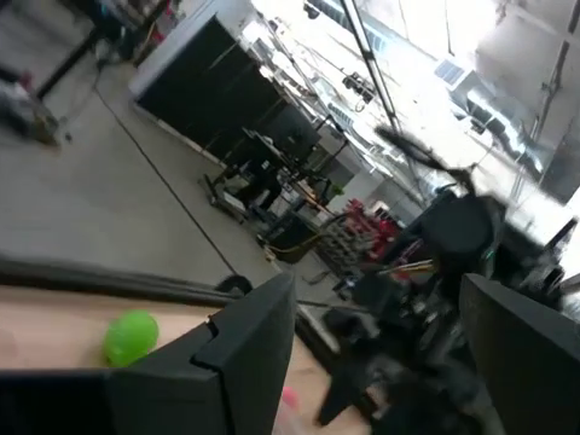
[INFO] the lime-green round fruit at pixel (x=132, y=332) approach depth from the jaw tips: 0.258 m.
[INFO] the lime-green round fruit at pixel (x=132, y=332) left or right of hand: Left.
